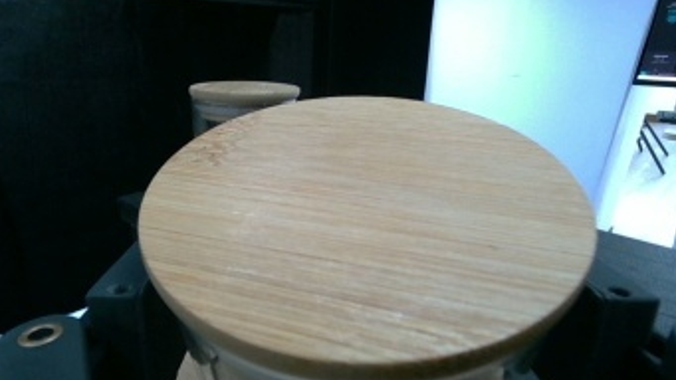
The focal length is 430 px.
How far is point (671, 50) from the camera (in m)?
1.368
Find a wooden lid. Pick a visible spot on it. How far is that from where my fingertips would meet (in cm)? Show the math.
Where the fingertips would meet: at (342, 240), depth ≈ 11.2 cm
Wooden lid: at (223, 92), depth ≈ 24.3 cm
Ahead = object depth - fingertip depth = 24.3 - 11.2 = 13.1 cm
Right of the fingertips ≈ -5.7 cm
Down from the fingertips ≈ -7.6 cm
Total distance = √(ahead² + right² + down²) = √(13.1² + (-5.7)² + (-7.6)²) = 16.2 cm
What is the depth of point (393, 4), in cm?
153.5
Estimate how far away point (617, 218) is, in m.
2.461
